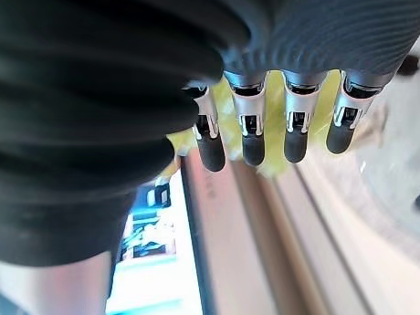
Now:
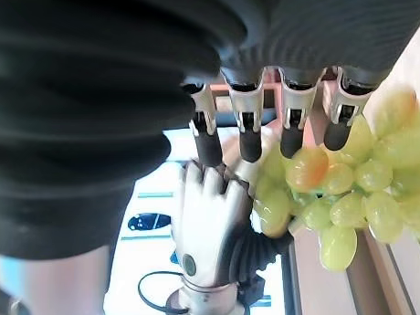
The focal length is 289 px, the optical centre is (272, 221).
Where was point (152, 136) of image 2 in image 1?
on the gripper
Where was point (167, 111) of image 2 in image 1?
on the gripper
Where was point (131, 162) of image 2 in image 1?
on the gripper
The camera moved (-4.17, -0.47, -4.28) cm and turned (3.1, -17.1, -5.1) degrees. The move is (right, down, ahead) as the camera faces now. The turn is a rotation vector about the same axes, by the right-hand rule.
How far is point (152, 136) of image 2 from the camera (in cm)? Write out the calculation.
In image 1: it moves with the camera, so can't triangulate
Depth by eye ≈ 6.7 cm
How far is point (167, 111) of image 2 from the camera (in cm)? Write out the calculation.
In image 1: it moves with the camera, so can't triangulate
Depth by eye ≈ 6.2 cm
